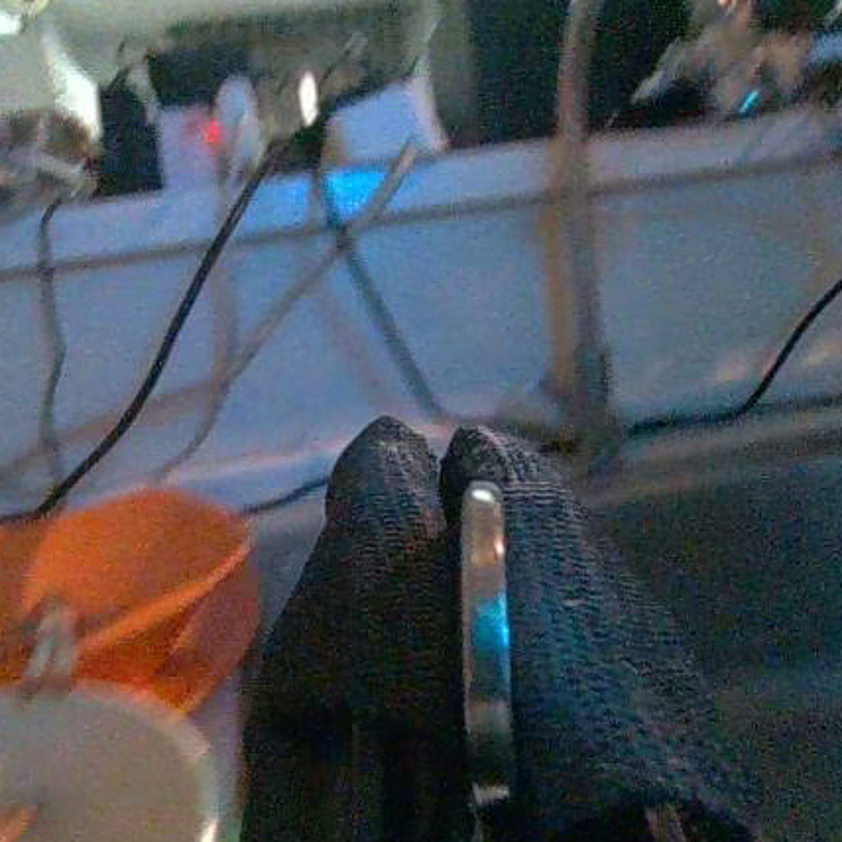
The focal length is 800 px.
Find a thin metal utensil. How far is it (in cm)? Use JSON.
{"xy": [482, 652], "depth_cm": 6.0}
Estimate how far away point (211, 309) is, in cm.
54.5
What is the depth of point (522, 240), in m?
0.57
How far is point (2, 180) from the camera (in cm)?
48.2
